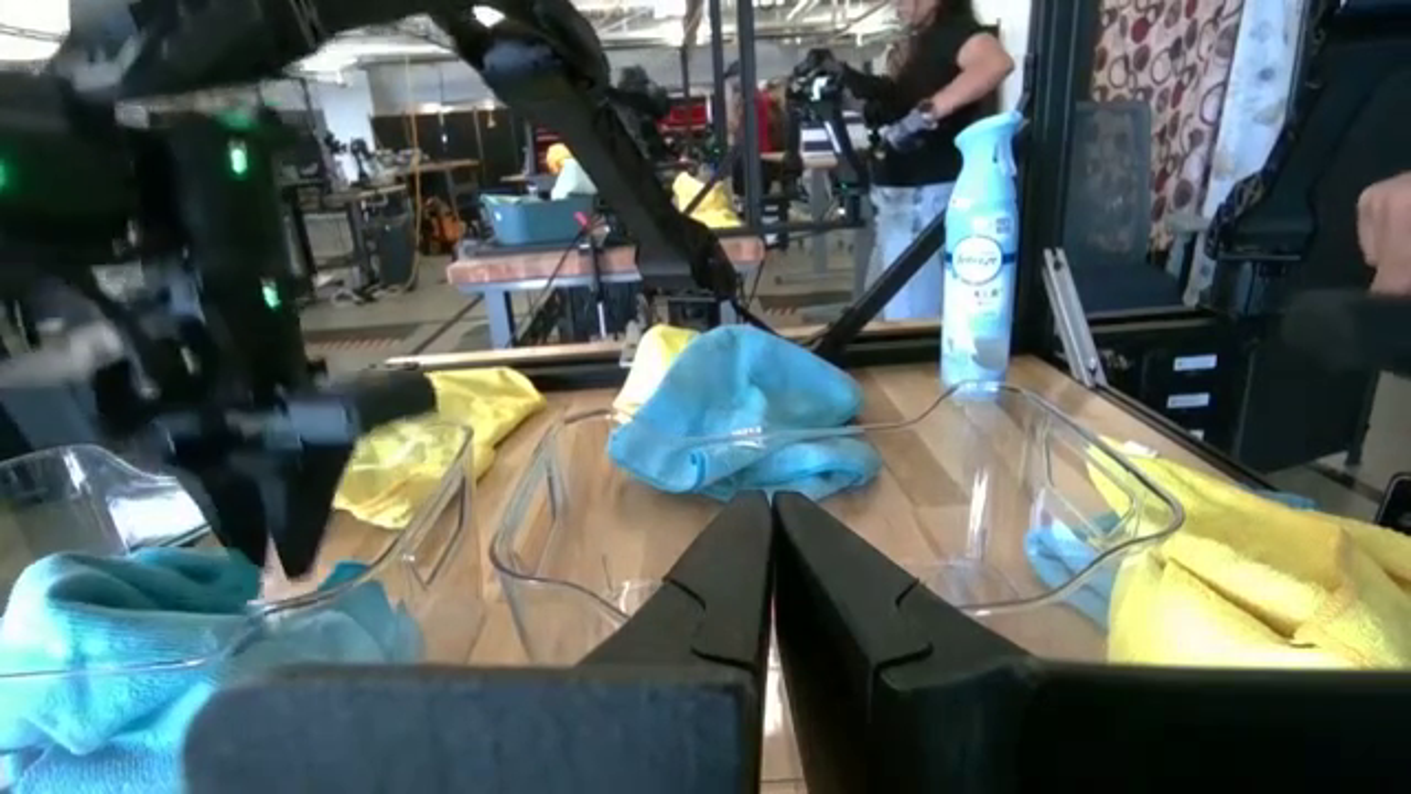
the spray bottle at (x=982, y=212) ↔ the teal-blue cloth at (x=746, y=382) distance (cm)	24.6
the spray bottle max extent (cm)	22.0
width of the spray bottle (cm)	5.6
